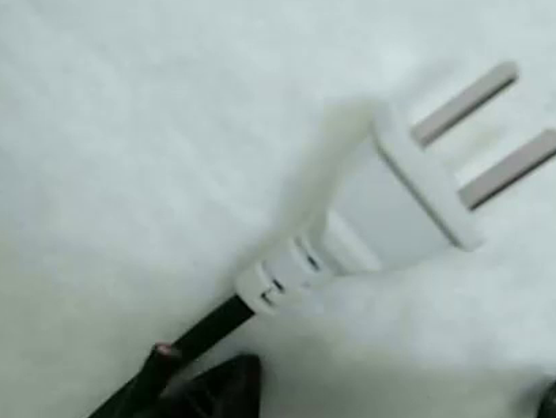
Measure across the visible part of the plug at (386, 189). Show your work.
True size ≈ 2.0 cm
Edges: (348, 157), (450, 245)
Size in pixels = √((450 − 348)² + (245 − 157)²) = 135 px
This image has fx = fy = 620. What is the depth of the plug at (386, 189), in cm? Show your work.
Distance = focal length × true size ÷ size in pixels = 620 × 2.0 ÷ 135 = 9.2 cm
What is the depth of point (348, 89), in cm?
9.2
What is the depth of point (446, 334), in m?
0.112
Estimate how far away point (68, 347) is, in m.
0.117
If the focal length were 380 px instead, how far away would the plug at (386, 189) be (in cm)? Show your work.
Distance = focal length × true size ÷ size in pixels = 380 × 2.0 ÷ 135 = 5.6 cm
